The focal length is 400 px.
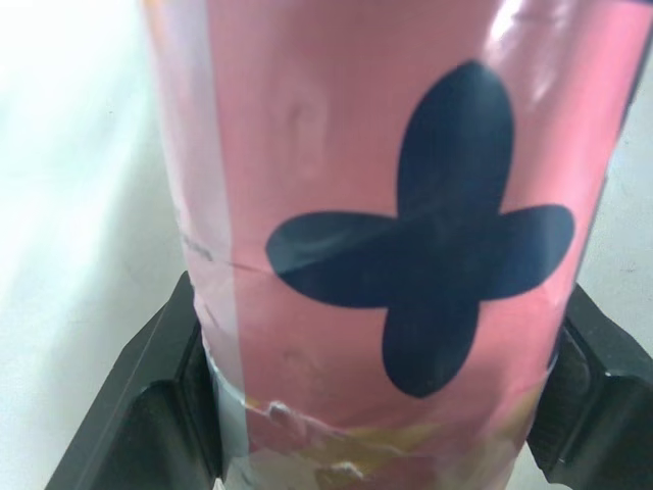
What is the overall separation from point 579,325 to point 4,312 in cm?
16.7

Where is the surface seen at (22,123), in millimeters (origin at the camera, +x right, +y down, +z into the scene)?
(-121, -48, 157)

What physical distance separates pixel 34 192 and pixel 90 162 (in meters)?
0.024

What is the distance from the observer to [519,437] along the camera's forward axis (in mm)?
62

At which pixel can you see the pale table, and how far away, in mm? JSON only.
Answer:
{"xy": [72, 204], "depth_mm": 143}

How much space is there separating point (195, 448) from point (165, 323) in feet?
0.068

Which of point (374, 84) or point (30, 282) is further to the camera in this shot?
point (30, 282)

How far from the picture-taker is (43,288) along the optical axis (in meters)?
0.135

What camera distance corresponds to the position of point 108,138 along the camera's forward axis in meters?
0.148

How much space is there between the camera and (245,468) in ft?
0.207

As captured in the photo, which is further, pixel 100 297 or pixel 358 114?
pixel 100 297

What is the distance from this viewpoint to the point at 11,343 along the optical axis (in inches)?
5.17

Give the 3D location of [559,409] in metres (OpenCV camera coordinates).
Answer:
(0.037, 0.027, 0.064)

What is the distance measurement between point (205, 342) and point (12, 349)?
0.365ft

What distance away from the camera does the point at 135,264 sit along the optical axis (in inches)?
5.20

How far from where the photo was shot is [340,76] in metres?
0.044

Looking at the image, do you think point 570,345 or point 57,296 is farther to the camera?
point 57,296

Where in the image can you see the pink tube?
[388, 204]

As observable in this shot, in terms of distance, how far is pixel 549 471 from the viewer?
6.8 cm
